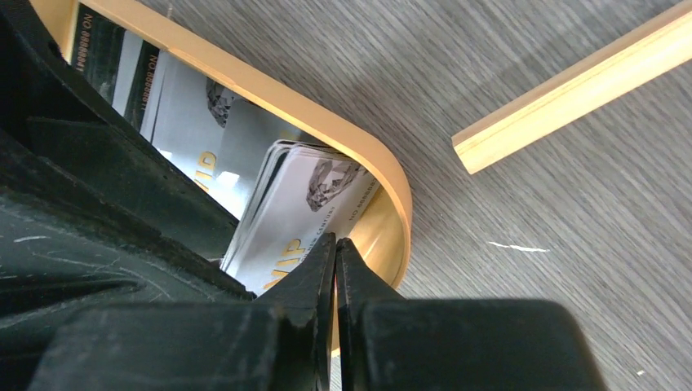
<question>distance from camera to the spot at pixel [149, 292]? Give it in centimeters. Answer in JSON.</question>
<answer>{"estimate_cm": 8.8}</answer>
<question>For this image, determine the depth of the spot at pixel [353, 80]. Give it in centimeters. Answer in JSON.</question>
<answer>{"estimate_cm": 14.7}</answer>
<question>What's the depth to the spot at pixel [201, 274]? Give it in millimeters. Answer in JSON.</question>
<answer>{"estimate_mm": 92}</answer>
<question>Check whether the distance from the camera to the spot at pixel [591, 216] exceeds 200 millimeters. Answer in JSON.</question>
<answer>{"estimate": false}</answer>
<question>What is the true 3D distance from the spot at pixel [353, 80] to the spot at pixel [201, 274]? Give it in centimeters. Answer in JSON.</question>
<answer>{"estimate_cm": 9.8}</answer>
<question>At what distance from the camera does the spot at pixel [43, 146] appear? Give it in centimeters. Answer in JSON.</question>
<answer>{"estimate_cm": 9.4}</answer>
